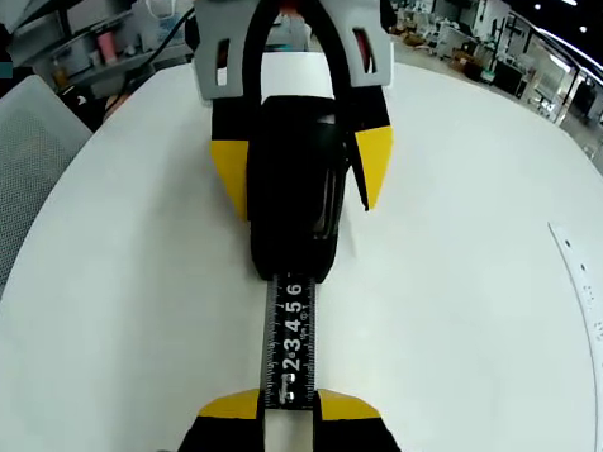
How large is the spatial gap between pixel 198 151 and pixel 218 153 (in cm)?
12.5

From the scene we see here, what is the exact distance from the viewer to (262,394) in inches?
3.87

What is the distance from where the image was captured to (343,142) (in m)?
0.115

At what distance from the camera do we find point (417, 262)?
0.166 m

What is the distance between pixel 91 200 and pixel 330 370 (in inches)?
9.87

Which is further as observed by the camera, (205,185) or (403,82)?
(403,82)

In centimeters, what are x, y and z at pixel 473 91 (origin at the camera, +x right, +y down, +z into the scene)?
(36.8, -30.7, 44.3)

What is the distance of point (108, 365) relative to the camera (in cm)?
11.3

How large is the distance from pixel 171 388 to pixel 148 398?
0.016m

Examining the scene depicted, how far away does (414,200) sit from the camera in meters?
0.202

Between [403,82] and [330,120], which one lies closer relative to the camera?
[330,120]

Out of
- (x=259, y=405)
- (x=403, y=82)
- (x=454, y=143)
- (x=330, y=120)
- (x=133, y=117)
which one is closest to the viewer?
(x=259, y=405)

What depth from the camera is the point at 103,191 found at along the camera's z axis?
0.206 metres

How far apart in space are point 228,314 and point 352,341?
70 millimetres

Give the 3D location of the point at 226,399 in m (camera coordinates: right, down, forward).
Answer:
(-0.028, 0.064, 0.083)

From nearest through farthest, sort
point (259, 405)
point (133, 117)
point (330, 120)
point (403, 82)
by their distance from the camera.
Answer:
point (259, 405)
point (330, 120)
point (133, 117)
point (403, 82)

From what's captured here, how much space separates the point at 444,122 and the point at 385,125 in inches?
9.84

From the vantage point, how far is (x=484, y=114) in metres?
0.362

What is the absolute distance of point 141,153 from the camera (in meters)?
0.241

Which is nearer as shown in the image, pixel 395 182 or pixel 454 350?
pixel 454 350

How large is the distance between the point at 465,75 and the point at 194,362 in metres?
4.809

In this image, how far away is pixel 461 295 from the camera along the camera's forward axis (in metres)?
0.151

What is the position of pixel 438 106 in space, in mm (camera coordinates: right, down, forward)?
(205, -186, 340)
